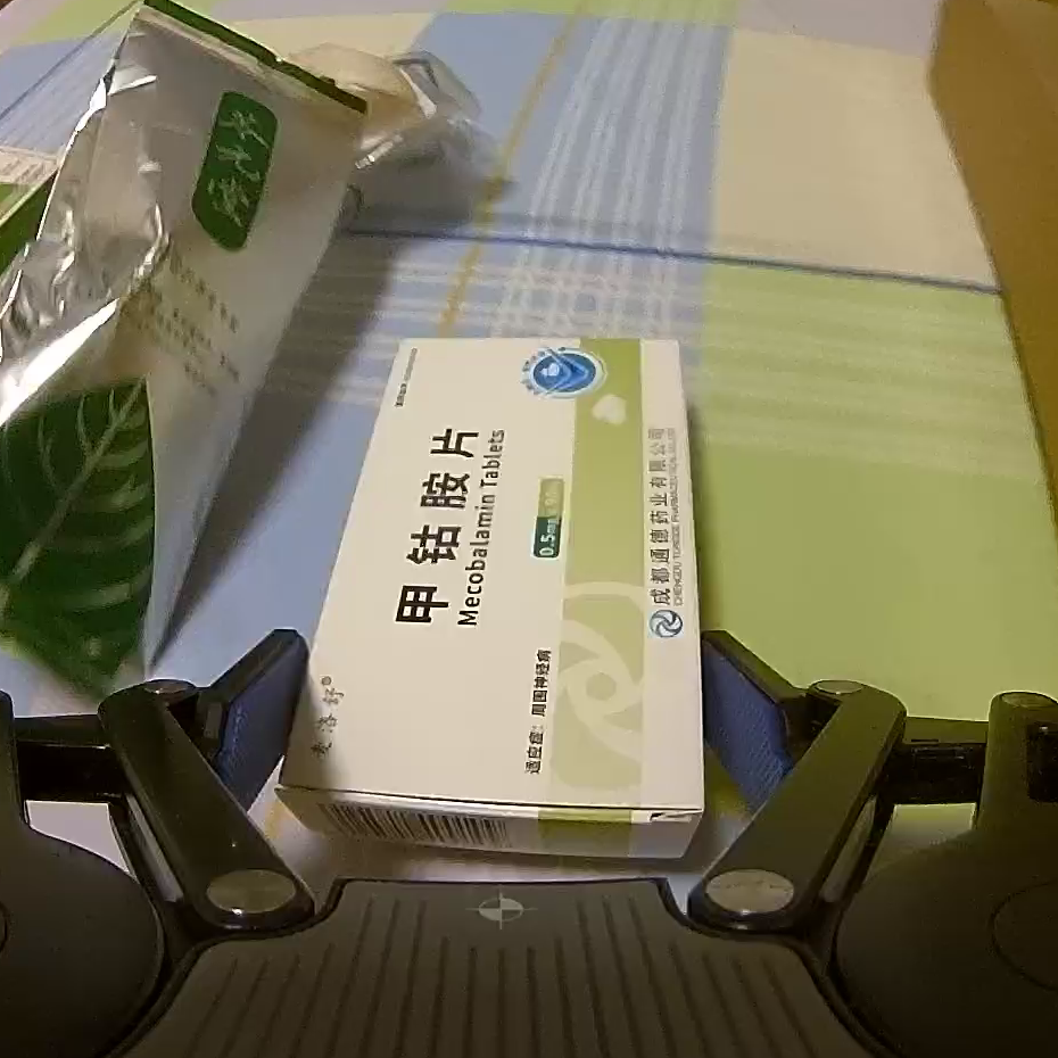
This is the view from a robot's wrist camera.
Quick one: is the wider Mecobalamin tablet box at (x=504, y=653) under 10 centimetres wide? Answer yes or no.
yes
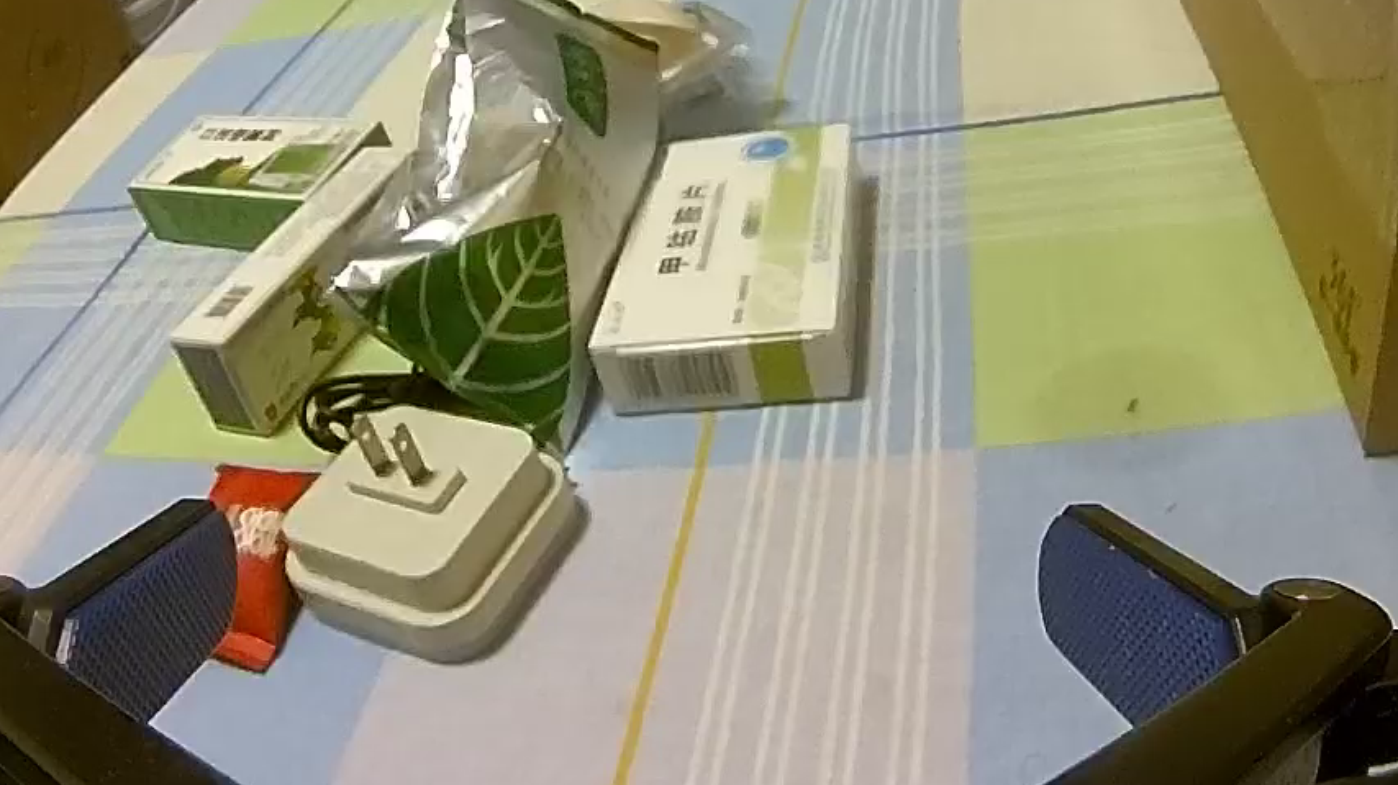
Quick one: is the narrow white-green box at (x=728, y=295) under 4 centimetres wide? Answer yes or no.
no
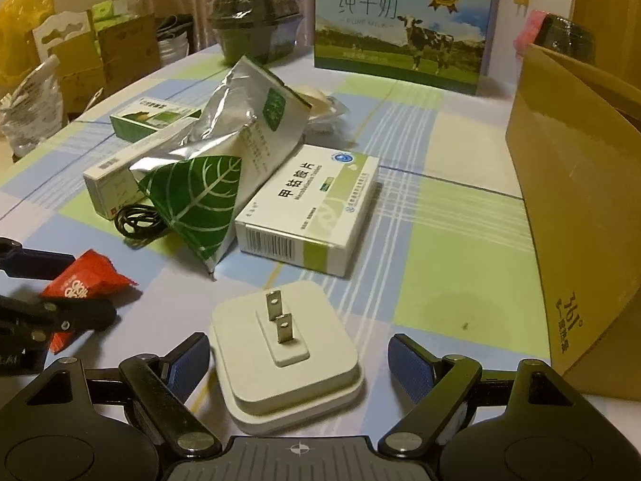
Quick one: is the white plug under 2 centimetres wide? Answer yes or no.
no
